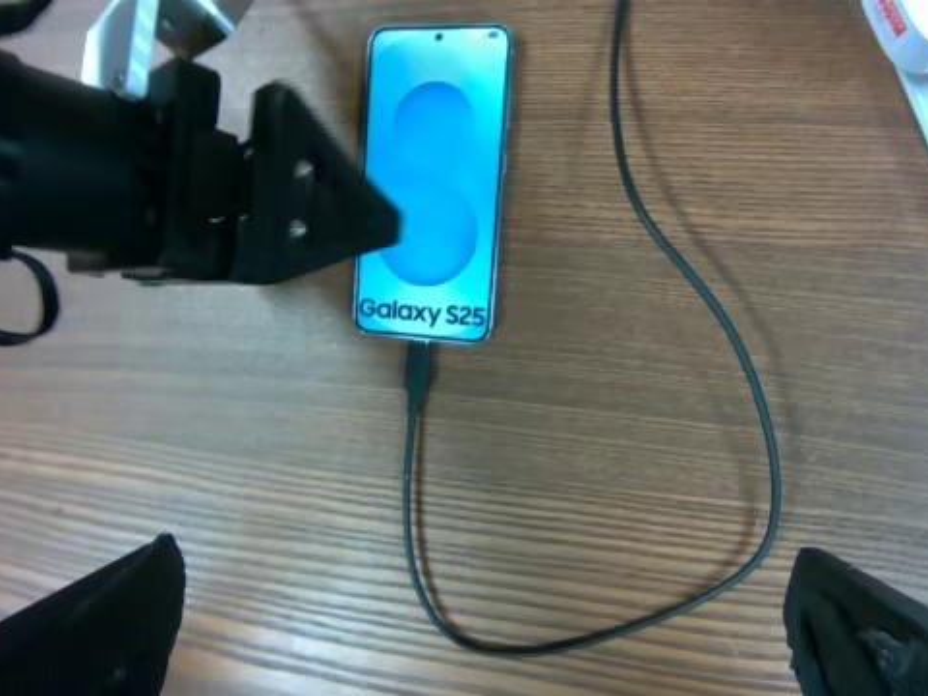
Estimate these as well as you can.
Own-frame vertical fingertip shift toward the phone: Up.
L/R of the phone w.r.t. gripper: Left.
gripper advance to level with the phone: 24.7 centimeters.
